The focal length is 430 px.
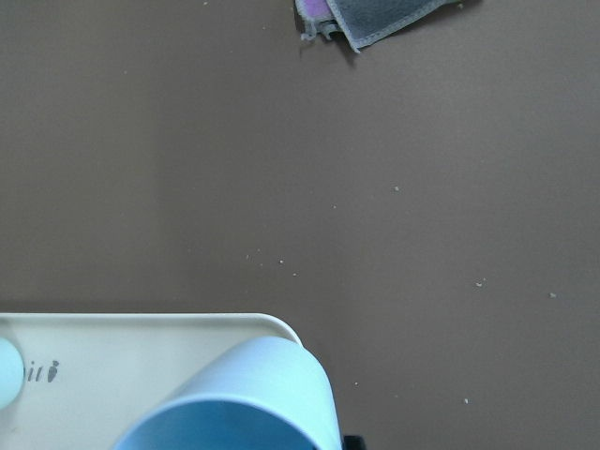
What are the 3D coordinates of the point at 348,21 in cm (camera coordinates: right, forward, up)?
(3.3, 30.5, 14.3)

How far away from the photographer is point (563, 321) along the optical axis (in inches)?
11.04

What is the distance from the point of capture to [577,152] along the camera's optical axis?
0.286 meters

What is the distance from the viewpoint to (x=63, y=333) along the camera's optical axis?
0.327 m

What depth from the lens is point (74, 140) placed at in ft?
1.108

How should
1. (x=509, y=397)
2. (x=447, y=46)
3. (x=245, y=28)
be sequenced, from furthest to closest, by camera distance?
(x=245, y=28), (x=447, y=46), (x=509, y=397)

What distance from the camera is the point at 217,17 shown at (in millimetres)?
328

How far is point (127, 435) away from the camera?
16.7cm

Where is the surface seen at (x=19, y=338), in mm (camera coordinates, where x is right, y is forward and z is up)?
(-217, 332, -89)

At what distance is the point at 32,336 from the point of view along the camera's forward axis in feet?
1.084

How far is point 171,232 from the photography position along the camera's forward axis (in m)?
0.322

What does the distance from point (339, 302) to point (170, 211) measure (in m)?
0.142

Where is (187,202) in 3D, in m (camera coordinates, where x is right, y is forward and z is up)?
(-0.085, 0.322, 0.015)

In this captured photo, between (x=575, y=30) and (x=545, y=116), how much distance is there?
63mm

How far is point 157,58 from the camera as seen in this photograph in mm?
332

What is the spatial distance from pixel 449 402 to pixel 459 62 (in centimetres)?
23.1

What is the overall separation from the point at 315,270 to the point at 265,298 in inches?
1.61

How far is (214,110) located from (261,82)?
4.1 centimetres

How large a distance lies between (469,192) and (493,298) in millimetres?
72

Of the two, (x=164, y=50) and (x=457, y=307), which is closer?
(x=457, y=307)

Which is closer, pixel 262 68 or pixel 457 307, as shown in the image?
pixel 457 307

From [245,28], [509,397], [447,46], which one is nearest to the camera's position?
[509,397]
